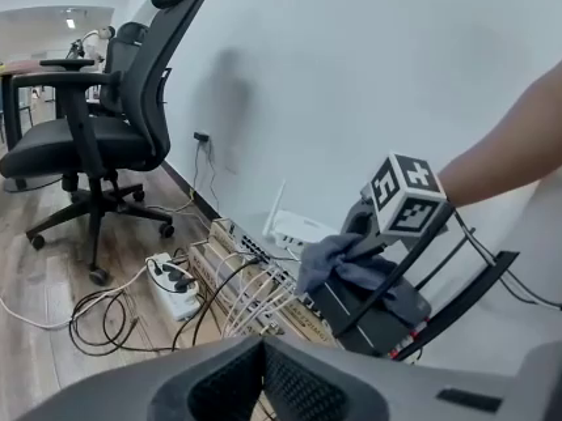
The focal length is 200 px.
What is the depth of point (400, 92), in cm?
34.3
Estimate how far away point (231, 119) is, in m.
0.775
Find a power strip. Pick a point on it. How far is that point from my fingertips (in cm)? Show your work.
Where the fingertips would meet: pixel (275, 329), depth ~ 11.0 cm
Power strip: pixel (169, 280), depth ~ 53.4 cm
Forward = object depth - fingertip depth = 53.4 - 11.0 = 42.4 cm
Right of the fingertips ~ -27.3 cm
Down from the fingertips ~ 6.9 cm
Straight-line distance = sqrt(forward**2 + right**2 + down**2) = sqrt(42.4**2 + (-27.3)**2 + 6.9**2) = 50.9 cm
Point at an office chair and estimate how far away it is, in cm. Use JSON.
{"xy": [106, 127], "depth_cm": 53.7}
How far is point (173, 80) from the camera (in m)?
1.090
